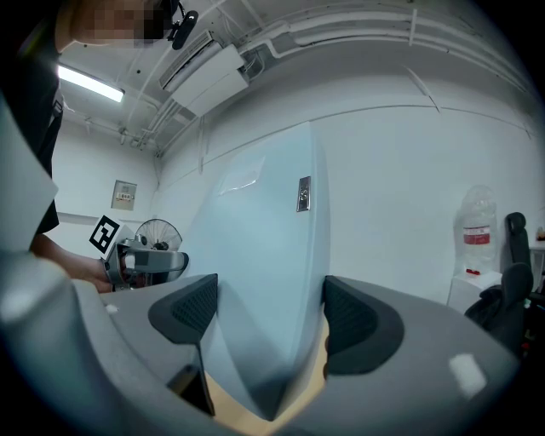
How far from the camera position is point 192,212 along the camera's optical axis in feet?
4.863

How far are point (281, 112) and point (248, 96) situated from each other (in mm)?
802

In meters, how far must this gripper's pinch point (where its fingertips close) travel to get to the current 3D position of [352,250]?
0.811

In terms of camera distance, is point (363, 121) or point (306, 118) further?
point (306, 118)

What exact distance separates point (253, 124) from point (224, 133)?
474 millimetres

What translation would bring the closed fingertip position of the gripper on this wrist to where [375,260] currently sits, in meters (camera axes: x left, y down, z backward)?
(-0.642, 0.218, -0.528)

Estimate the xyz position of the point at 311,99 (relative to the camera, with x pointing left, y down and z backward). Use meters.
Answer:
(-0.393, -1.123, -0.963)

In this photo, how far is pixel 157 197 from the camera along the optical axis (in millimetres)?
2296

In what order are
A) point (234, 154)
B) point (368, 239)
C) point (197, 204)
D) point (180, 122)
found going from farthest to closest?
point (180, 122) → point (197, 204) → point (234, 154) → point (368, 239)

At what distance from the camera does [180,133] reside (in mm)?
1911

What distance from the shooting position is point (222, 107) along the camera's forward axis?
1.625 m

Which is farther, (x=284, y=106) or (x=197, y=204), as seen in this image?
(x=197, y=204)

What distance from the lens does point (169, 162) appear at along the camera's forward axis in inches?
87.51

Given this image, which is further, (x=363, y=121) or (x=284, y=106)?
(x=284, y=106)

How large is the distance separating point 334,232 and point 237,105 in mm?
2016

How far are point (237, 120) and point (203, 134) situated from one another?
2.348 feet

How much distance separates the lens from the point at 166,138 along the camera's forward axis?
1969 millimetres

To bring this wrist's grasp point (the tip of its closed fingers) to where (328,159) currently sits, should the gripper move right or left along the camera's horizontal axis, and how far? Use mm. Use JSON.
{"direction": "right", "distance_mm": 424}

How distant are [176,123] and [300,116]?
221.4cm

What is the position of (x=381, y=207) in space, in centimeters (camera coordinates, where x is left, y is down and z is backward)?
(-68.9, -5.1, -65.2)

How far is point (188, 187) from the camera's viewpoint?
1.629 m

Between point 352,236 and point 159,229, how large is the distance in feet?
6.780

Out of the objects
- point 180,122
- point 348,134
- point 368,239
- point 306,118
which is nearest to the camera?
point 368,239

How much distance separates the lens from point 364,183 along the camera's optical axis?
0.718 metres

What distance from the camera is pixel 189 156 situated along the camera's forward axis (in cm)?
176.6

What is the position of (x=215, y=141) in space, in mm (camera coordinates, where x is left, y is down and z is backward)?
(751, -1001, -1532)

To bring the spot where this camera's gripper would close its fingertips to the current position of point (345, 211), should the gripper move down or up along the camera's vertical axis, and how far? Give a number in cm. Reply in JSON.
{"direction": "up", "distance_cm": 7.8}
